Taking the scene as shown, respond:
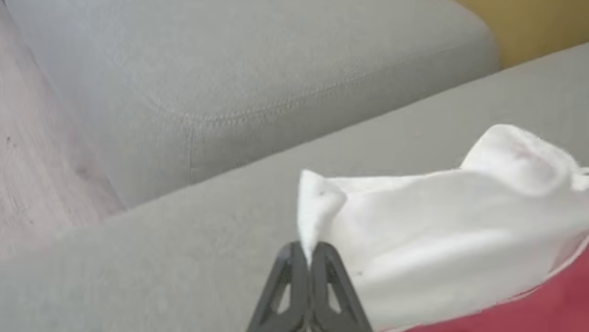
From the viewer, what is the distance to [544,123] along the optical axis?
400 millimetres

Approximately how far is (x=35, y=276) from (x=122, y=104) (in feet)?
0.99

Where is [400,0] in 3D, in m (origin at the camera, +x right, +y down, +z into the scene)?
(0.157, -0.243, 0.686)

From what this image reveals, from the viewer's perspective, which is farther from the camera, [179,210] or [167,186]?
[167,186]

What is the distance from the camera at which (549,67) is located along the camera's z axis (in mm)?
523

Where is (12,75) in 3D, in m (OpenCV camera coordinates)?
(-0.736, -0.235, 1.198)

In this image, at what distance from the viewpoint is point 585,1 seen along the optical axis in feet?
2.22

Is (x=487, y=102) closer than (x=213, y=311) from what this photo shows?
No

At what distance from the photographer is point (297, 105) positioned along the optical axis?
504 millimetres

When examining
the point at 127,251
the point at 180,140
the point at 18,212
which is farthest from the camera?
the point at 18,212

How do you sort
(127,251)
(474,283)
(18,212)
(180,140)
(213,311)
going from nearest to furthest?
1. (474,283)
2. (213,311)
3. (127,251)
4. (180,140)
5. (18,212)

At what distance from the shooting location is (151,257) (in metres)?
0.28

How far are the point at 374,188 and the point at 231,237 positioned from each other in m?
0.17

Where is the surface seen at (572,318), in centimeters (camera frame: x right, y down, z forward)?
(15.3, 8.4, 22.9)

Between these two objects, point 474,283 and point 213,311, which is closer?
point 474,283

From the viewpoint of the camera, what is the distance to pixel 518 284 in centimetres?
14.5

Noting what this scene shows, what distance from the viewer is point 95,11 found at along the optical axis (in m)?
0.64

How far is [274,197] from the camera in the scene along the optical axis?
1.062ft

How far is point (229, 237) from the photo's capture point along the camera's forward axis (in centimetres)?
28.8

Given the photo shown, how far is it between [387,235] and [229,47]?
449 mm

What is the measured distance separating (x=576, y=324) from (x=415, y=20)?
0.51m

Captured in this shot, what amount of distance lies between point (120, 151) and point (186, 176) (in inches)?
5.42
